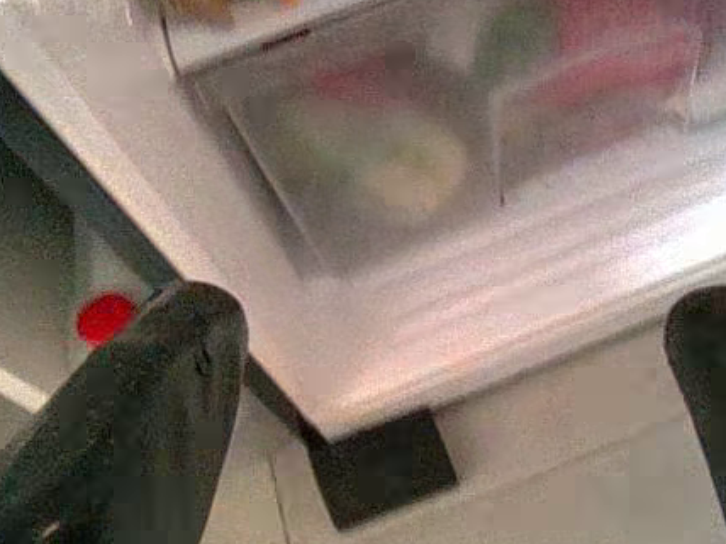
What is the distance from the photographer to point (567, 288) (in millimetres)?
554

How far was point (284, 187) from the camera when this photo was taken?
1.547 feet

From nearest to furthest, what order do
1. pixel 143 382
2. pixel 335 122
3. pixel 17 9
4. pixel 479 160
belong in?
pixel 143 382, pixel 17 9, pixel 335 122, pixel 479 160

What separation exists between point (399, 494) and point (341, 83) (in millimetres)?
330

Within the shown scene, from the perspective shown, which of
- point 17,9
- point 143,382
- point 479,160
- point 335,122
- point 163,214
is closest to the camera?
point 143,382

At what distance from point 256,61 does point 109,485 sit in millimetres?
353

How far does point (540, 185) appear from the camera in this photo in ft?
1.868

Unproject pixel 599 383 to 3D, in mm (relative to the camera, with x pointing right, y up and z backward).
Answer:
(205, -97, -579)

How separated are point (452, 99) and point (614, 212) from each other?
0.661 feet

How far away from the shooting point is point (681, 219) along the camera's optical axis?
0.558 metres

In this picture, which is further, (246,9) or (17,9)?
(246,9)

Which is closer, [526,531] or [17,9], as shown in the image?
[17,9]

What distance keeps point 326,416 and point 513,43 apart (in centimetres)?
30.6

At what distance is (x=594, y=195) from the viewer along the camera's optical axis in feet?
1.910

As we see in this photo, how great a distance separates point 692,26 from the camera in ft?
1.597

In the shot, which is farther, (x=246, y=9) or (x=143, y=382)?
(x=246, y=9)

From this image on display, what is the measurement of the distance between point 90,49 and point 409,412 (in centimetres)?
40.8

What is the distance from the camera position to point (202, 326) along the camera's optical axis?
8.7cm

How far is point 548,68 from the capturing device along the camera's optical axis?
1.560 ft

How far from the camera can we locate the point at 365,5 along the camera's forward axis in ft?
1.262

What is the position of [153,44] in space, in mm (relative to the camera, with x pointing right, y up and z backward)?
(-107, 117, -362)

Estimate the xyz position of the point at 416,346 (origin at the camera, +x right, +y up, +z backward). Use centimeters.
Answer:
(4.5, -6.1, -56.5)

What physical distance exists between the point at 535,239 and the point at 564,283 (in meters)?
0.049
